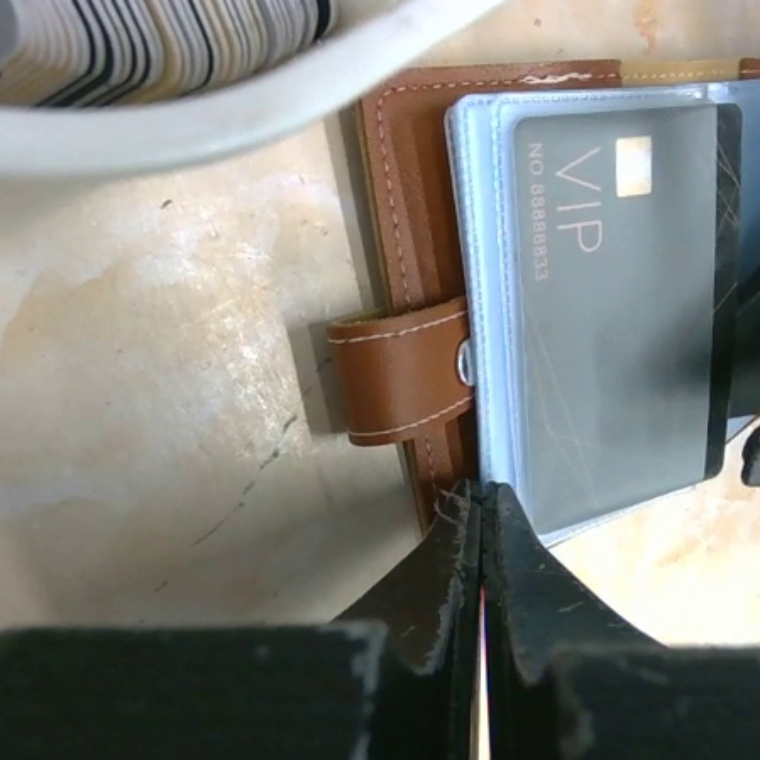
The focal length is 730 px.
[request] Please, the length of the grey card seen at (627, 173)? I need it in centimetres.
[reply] ~8.5 cm
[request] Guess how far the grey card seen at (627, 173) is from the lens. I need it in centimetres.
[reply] ~14.6 cm
